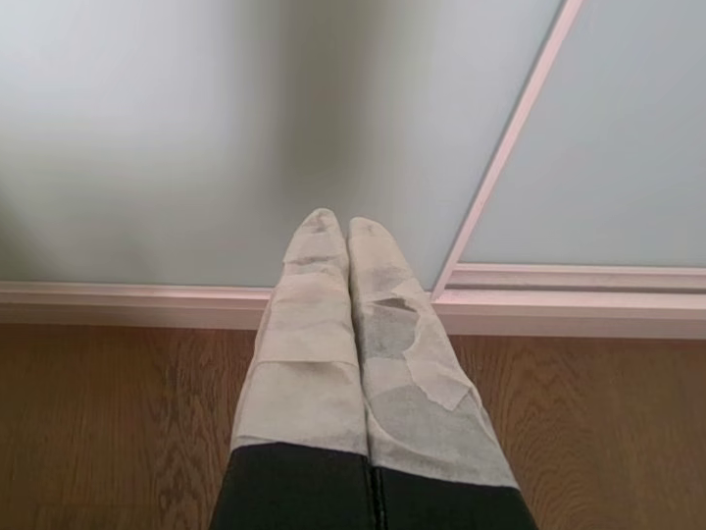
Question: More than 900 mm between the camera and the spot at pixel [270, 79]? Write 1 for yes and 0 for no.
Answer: 0

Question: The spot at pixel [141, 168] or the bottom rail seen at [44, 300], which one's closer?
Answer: The spot at pixel [141, 168].

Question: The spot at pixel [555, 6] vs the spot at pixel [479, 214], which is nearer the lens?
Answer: The spot at pixel [555, 6].

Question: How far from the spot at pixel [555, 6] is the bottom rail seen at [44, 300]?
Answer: 645 mm.

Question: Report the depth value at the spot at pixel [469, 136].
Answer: 542 mm.

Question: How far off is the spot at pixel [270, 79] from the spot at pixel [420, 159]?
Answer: 157 mm.

